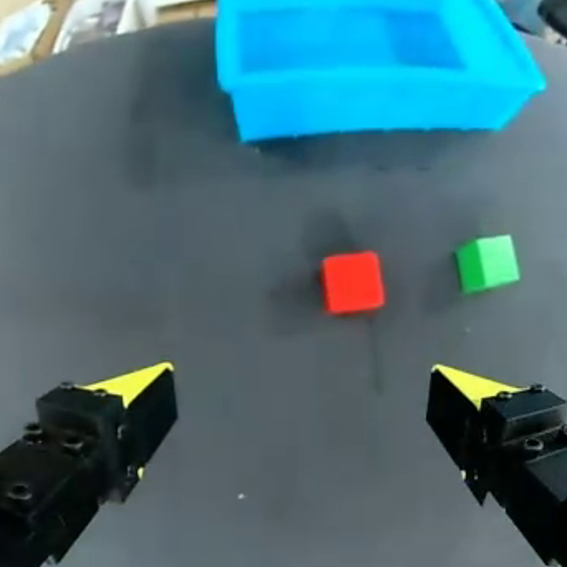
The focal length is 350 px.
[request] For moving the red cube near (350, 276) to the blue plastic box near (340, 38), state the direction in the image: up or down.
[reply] up
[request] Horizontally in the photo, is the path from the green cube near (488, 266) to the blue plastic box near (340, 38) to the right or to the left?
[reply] left
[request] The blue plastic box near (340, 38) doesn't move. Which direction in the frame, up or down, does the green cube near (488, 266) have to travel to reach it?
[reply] up
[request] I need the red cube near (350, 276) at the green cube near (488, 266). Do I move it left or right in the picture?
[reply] right
